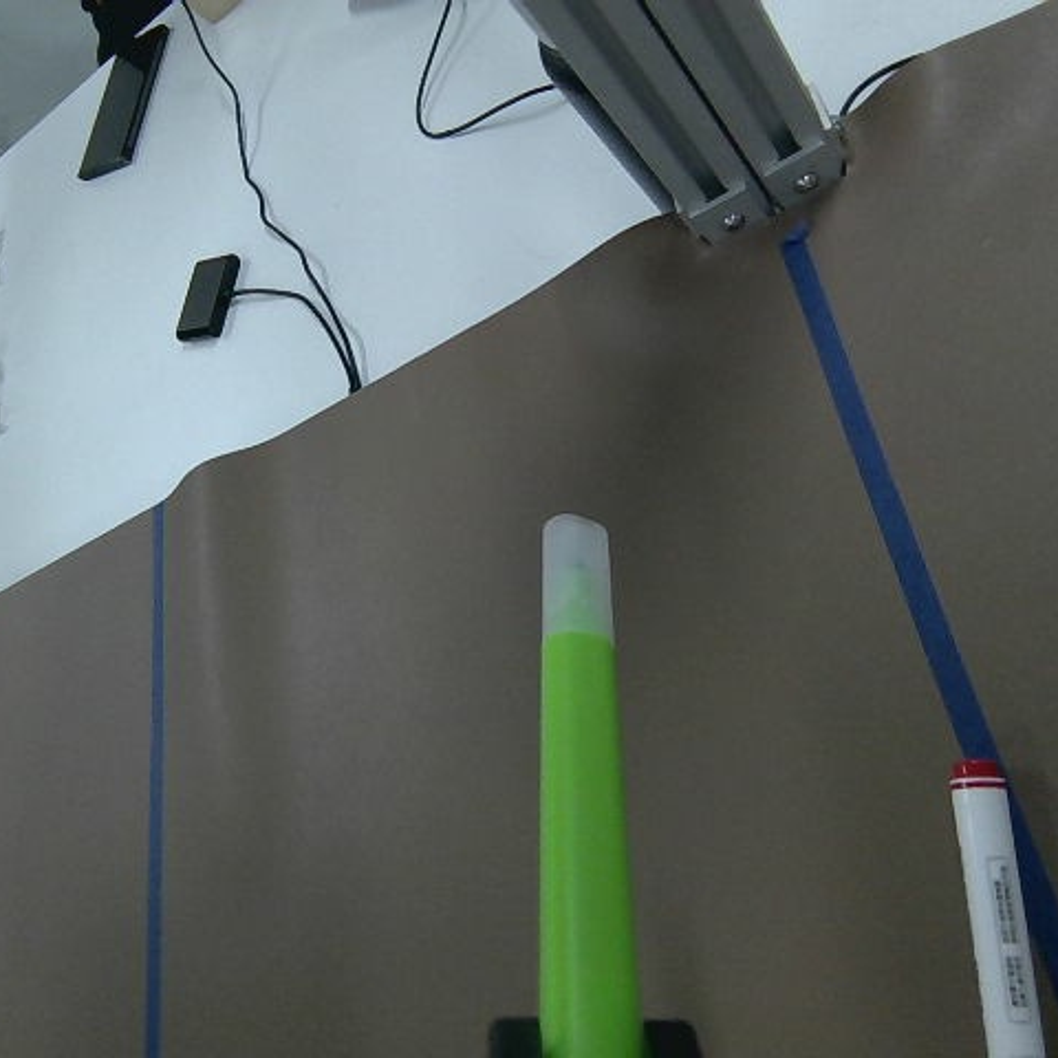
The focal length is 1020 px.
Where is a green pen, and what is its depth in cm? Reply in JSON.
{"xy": [587, 926], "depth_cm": 14.2}
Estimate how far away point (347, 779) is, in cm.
43.6
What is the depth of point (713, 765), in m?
0.34
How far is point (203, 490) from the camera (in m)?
0.56
